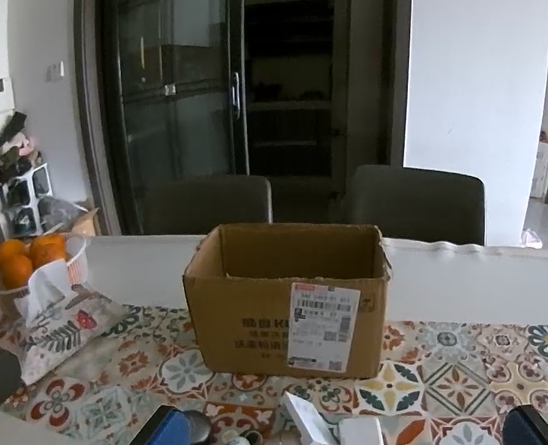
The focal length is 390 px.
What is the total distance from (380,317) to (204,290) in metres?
0.204

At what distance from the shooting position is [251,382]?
1.562 ft

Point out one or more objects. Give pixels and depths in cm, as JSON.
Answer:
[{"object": "tissue pouch", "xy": [55, 325], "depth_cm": 53.5}, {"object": "white cube adapter", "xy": [362, 438], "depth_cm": 34.5}, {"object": "open cardboard box", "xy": [286, 310], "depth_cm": 43.3}, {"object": "white box", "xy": [308, 422], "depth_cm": 36.2}]

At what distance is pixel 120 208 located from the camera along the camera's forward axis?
2.091 metres

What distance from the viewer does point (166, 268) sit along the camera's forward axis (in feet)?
2.606

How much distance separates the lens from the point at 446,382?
1.413 ft

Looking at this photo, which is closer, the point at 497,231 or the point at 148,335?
the point at 148,335

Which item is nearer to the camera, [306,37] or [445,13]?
[445,13]

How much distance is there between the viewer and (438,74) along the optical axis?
140.5 centimetres

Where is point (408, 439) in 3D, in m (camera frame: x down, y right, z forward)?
(0.240, 0.145, 0.360)

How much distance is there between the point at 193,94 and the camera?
1786 millimetres

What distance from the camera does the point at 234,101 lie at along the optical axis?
5.706 feet

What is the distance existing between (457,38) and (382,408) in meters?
1.477

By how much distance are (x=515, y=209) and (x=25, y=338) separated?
1842 millimetres

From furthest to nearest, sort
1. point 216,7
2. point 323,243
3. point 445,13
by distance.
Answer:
point 216,7 → point 445,13 → point 323,243

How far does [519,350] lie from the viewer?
1.528 ft

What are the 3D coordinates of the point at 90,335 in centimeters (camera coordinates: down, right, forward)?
(16.7, -31.0, 56.8)

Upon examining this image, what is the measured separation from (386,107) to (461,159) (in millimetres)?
424
